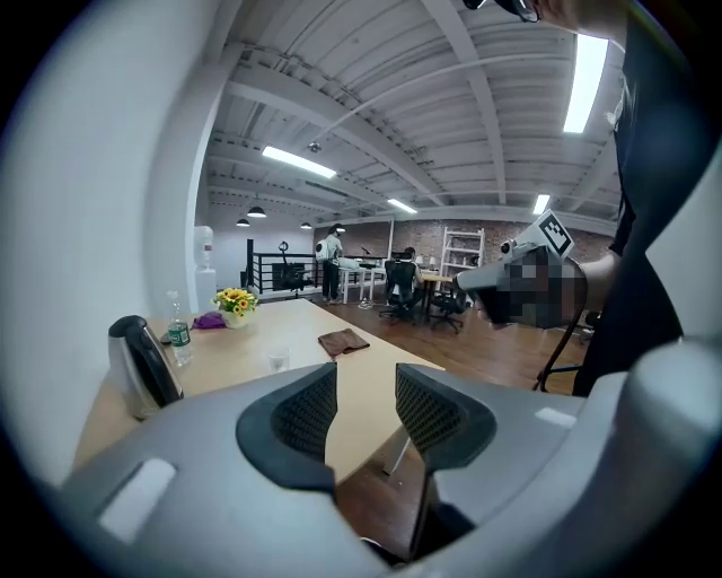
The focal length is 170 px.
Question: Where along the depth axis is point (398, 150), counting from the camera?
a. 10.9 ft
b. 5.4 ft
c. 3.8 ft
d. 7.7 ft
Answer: d

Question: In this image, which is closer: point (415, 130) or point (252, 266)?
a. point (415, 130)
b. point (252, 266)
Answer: a

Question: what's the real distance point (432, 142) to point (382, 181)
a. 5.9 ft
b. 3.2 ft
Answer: a

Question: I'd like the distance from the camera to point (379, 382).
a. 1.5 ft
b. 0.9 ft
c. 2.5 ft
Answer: a

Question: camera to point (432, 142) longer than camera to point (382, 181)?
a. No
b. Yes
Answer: a

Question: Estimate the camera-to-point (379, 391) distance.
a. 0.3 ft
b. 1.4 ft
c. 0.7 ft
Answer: b

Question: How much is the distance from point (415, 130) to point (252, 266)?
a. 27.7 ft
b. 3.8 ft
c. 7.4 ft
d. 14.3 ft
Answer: d

